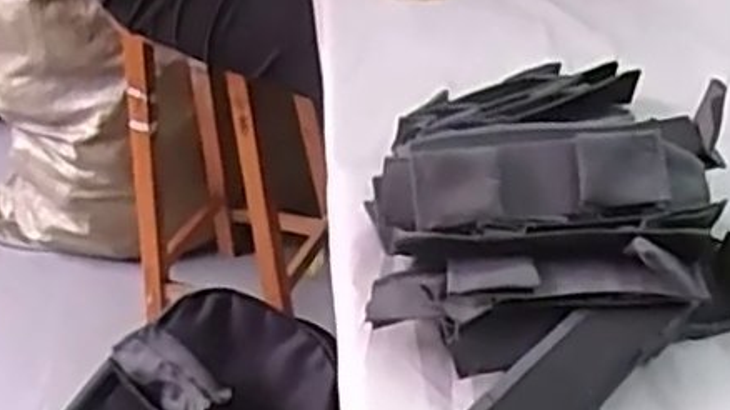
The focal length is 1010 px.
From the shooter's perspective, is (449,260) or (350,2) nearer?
(449,260)

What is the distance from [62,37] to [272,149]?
38.2 centimetres

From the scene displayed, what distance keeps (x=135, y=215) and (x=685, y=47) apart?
3.564 ft

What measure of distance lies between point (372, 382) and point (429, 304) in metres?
0.056

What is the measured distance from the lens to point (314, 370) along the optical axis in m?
1.142

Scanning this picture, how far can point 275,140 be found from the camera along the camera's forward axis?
1704mm

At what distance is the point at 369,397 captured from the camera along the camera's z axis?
0.574m

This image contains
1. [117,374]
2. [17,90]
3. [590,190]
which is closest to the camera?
[590,190]

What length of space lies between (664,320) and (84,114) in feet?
4.503

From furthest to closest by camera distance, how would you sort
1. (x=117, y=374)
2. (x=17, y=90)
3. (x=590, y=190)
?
(x=17, y=90) > (x=117, y=374) > (x=590, y=190)

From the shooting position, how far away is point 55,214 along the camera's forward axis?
194.0cm

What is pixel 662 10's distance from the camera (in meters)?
0.993

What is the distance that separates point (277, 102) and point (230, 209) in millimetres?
275

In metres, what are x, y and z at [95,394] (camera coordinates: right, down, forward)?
(-0.280, 0.199, 1.077)

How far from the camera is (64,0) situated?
168.4 cm

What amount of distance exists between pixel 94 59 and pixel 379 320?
1.237 m

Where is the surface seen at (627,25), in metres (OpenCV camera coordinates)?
(0.260, -0.177, 0.991)

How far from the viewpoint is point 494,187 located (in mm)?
587

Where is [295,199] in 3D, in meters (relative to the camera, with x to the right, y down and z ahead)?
(-0.119, -0.009, 1.787)

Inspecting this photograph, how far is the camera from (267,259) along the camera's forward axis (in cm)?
184.2

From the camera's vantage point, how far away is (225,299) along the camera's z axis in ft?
3.788

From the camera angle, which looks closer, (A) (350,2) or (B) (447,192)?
(B) (447,192)
